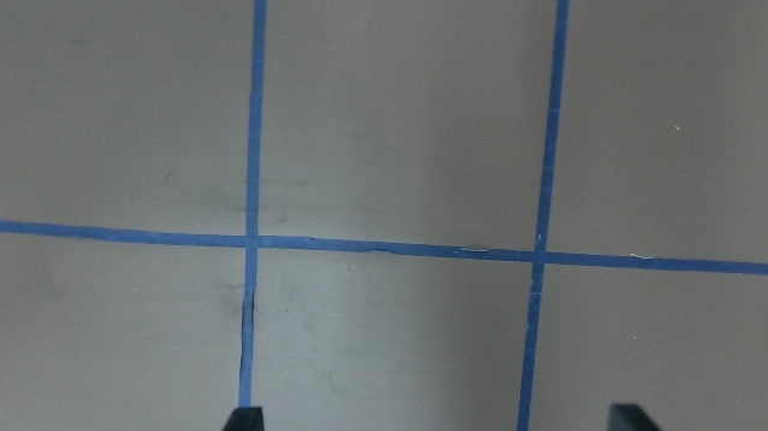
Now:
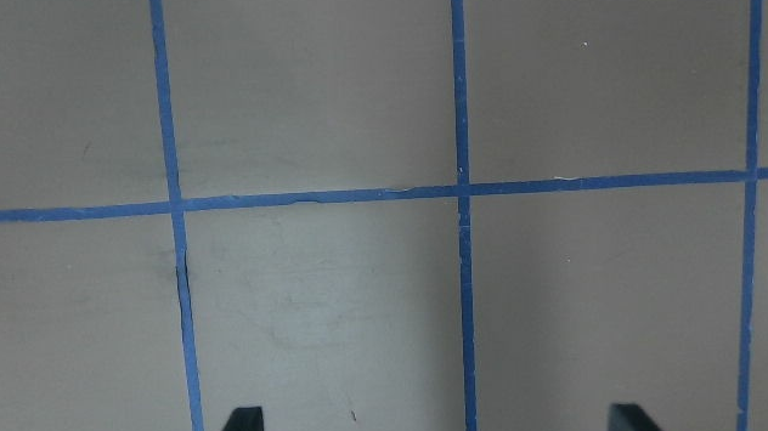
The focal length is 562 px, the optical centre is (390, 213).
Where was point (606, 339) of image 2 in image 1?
[661, 419]
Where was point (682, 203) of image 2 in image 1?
[751, 293]
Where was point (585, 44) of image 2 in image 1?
[676, 128]
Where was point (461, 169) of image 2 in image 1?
[539, 236]
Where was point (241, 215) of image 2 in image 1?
[315, 257]
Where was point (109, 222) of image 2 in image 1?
[182, 250]
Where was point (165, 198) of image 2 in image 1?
[242, 232]
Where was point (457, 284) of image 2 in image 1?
[521, 349]
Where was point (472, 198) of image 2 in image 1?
[546, 266]
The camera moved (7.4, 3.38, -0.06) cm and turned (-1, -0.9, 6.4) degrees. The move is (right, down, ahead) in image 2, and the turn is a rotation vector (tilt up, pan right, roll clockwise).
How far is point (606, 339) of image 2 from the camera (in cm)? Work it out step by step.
Match in image 1: (661, 419)
Lens distortion: small
Corrected for the turn = (661, 419) rotated by (1, 0.9, -6.4) degrees = (691, 378)
Parallax in x = 691 - 606 = 85 px
Pixels from centre = 691 - 390 = 301 px
Depth = (focal length * move right - pixels from centre * move ahead) / parallax = (562 * 7.4 - 301 * (-0.06)) / 85 = (4158.8 - (-18.06)) / 85 = 4176.86 / 85 = 49.1 cm
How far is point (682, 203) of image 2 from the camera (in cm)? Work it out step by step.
Match in image 1: (751, 293)
Lens distortion: small
Corrected for the turn = (751, 293) rotated by (1, 0.9, -6.4) degrees = (769, 242)
Parallax in x = 769 - 682 = 87 px
Pixels from centre = 769 - 390 = 379 px
Depth = (focal length * move right - pixels from centre * move ahead) / parallax = (562 * 7.4 - 379 * (-0.06)) / 87 = (4158.8 - (-22.74)) / 87 = 4181.54 / 87 = 48.1 cm
